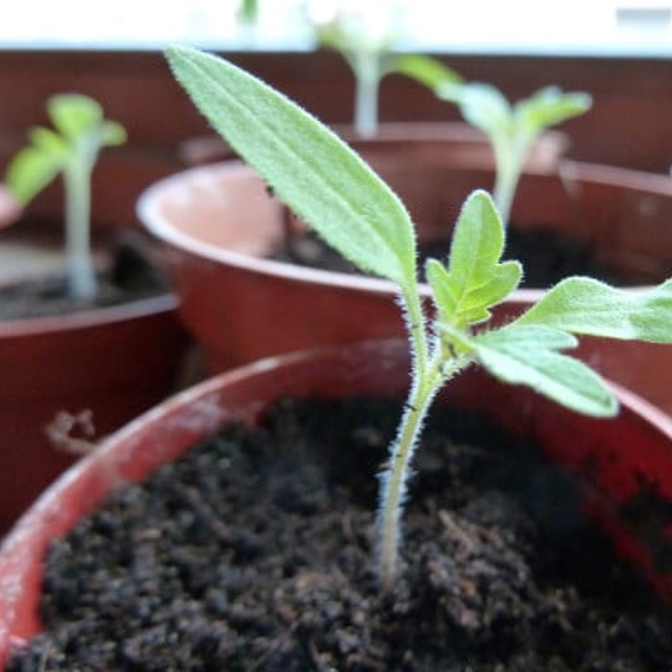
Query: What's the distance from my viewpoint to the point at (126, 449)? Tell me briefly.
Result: The camera is 0.166 meters from the point at (126, 449).
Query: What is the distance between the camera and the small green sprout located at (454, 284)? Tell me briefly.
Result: That's 0.139 meters.
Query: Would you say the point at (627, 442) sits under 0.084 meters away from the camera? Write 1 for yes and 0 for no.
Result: 0
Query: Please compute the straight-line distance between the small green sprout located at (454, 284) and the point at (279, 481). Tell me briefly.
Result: Straight line: 0.052 meters.
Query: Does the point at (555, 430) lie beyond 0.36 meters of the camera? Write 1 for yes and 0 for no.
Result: 0
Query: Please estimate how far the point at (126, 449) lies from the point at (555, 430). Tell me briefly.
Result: Around 0.065 meters, point to point.
